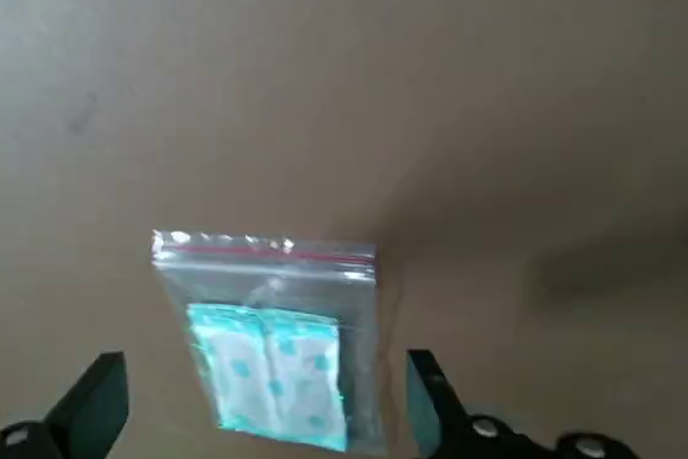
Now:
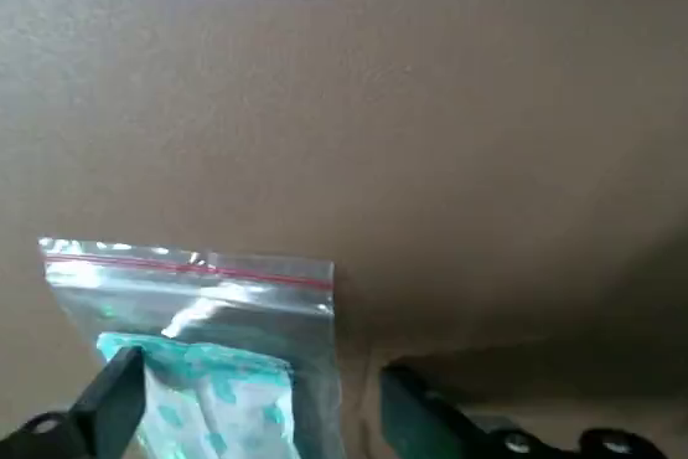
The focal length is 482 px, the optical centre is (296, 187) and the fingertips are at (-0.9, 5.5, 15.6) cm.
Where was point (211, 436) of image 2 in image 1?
[272, 382]
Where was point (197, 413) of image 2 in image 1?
[262, 364]
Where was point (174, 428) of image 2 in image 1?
[242, 377]
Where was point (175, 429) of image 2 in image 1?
[243, 378]
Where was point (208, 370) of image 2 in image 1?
[275, 329]
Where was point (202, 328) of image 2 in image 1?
[272, 297]
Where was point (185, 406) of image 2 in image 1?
[253, 359]
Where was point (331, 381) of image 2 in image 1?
[369, 334]
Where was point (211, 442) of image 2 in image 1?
[271, 387]
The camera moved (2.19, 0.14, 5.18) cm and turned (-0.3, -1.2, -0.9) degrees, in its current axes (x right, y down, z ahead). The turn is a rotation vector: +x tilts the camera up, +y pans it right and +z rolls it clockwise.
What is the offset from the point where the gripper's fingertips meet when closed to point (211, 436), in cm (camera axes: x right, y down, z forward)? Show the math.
Same point in image 1: (272, 382)
Lens distortion: small
Corrected for the turn = (272, 382) rotated by (0.3, 1.2, 0.9) degrees = (279, 379)
Shift in x = 279 - 211 = 68 px
Pixels from centre = 279 - 296 = -17 px
Depth = (focal length × move right - pixels from centre × move ahead) / shift = (482 × 2.19 - (-17) × 5.18) / 68 = (1055.58 - (-88.06)) / 68 = 1143.64 / 68 = 16.8 cm
Right of the camera = (x - centre x) × depth / focal length = (211 - 296) × 16.8 / 482 = -3.0 cm
Down from the camera = (y - centre y) × depth / focal length = (436 - 187) × 16.8 / 482 = 8.7 cm
Offset = (right, down, depth) - fingertips = (-3.0, 8.7, 16.8) - (-0.9, 5.5, 15.6) = (-2.1, 3.2, 1.2) cm
Between the fingers? no
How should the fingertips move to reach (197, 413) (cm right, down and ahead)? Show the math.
Same point in image 1: (262, 364)
Lens distortion: small
Corrected for the turn = (262, 364) rotated by (0.3, 1.2, 0.9) degrees = (269, 360)
Shift in x = 269 - 197 = 72 px
Pixels from centre = 269 - 296 = -27 px
Depth = (focal length × move right - pixels from centre × move ahead) / shift = (482 × 2.19 - (-27) × 5.18) / 72 = (1055.58 - (-139.86)) / 72 = 1195.44 / 72 = 16.6 cm
Right of the camera = (x - centre x) × depth / focal length = (197 - 296) × 16.6 / 482 = -3.4 cm
Down from the camera = (y - centre y) × depth / focal length = (413 - 187) × 16.6 / 482 = 7.8 cm
Offset = (right, down, depth) - fingertips = (-3.4, 7.8, 16.6) - (-0.9, 5.5, 15.6) = (-2.5, 2.3, 1.0) cm
Between the fingers? no
